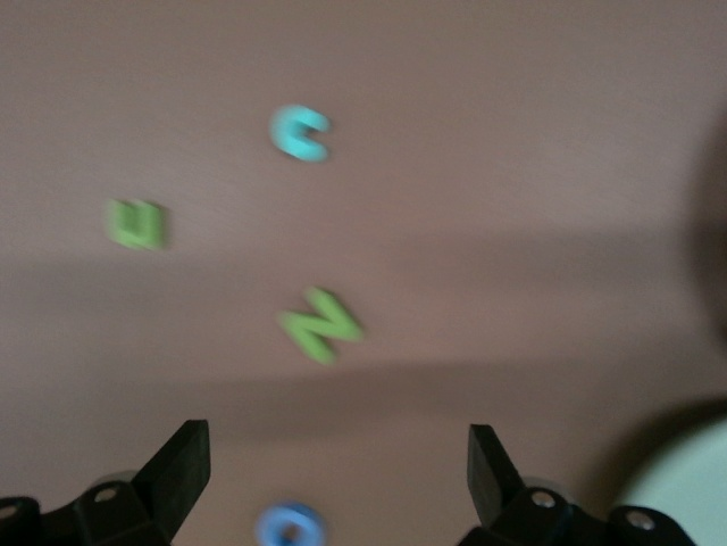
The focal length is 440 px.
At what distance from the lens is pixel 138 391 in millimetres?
251

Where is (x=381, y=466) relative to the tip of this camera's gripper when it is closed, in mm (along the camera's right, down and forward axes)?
(18, 46, 87)

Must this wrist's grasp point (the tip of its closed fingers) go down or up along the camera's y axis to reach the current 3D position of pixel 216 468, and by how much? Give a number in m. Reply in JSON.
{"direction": "down", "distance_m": 0.049}

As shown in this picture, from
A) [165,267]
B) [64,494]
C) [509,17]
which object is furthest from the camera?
[64,494]

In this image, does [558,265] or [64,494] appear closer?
[558,265]

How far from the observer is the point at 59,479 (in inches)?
10.25

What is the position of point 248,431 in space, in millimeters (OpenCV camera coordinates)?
(-68, 88, 252)

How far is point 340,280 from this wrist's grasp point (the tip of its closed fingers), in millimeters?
96

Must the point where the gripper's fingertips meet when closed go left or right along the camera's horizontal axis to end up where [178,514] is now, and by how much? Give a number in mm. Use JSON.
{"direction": "left", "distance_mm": 44}

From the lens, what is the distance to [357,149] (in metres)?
0.229

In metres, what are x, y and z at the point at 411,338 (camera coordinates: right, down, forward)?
(0.024, 0.033, 0.241)

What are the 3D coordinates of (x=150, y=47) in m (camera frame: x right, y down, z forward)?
(-0.112, -0.120, 0.226)

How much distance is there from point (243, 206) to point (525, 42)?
6.57 inches

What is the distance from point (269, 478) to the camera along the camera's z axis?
0.836ft

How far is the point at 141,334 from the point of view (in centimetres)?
24.7

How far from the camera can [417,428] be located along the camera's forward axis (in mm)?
248

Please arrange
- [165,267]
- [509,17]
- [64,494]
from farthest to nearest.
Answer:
1. [64,494]
2. [165,267]
3. [509,17]

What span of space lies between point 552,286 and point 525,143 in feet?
0.249

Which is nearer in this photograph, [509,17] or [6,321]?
[509,17]

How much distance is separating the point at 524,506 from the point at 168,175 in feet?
0.731

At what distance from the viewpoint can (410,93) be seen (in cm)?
22.5

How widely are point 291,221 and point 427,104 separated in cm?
9.3

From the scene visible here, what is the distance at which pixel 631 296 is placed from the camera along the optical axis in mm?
234

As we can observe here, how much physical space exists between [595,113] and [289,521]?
27.8 centimetres

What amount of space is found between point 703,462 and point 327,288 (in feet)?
0.731

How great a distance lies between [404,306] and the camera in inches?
9.41

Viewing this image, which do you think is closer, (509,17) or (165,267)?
(509,17)
